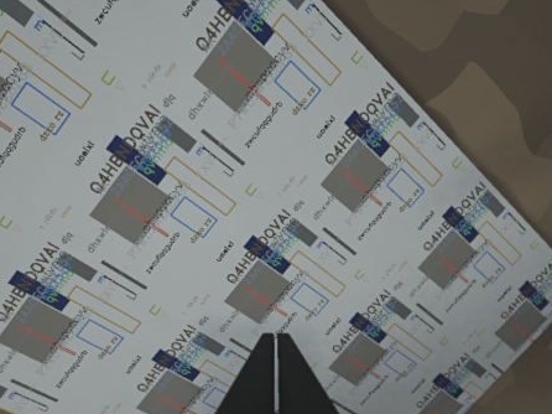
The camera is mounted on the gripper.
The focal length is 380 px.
Prompt: From this vantage point, how far off is the spot at pixel <182, 154>?
A) 22.5 centimetres B) 14.5 centimetres C) 9.3 centimetres
Response: B

Prompt: The spot at pixel <182, 154> is how far from the spot at pixel <410, 56>?
A) 9.9 centimetres B) 1.0 centimetres C) 4.6 centimetres D) 2.1 centimetres
Response: A

Prompt: So how far away from us is the spot at pixel <410, 56> in this picture?
A) 25.4 centimetres B) 15.7 centimetres
Response: B

